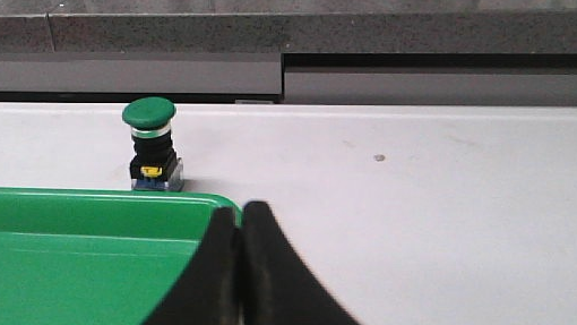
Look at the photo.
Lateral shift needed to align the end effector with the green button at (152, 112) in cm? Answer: 6.4 cm to the left.
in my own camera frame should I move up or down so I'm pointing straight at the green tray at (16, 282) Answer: Down.
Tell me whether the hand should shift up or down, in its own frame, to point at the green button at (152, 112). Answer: Down.
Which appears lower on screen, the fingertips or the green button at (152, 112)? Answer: The fingertips.
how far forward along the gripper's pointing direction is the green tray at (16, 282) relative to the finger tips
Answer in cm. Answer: 19.3 cm.
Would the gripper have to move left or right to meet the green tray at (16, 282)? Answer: Left.
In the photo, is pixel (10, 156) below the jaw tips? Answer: No.
